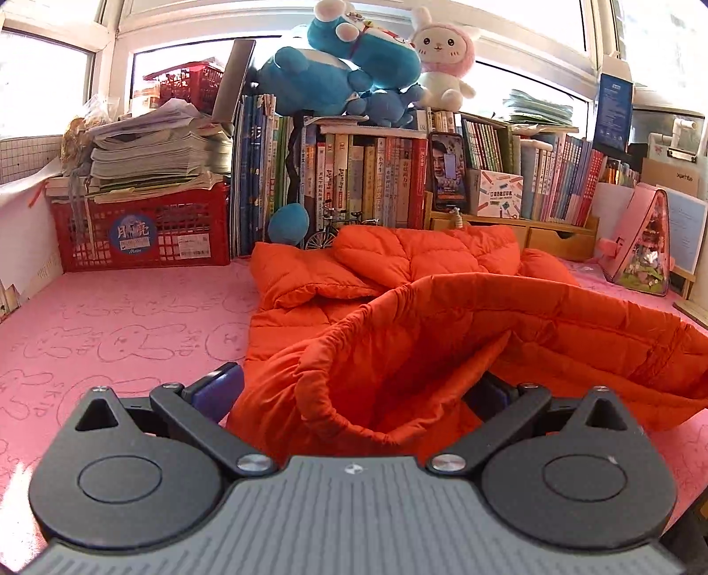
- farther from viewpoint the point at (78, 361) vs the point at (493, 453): point at (78, 361)
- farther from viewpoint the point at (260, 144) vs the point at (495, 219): point at (495, 219)
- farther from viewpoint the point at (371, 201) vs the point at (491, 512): point at (371, 201)
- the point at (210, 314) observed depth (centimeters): 36.9
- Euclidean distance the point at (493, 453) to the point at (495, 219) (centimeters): 63.9
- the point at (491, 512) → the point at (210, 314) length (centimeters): 37.9
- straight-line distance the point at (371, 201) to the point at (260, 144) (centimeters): 23.4
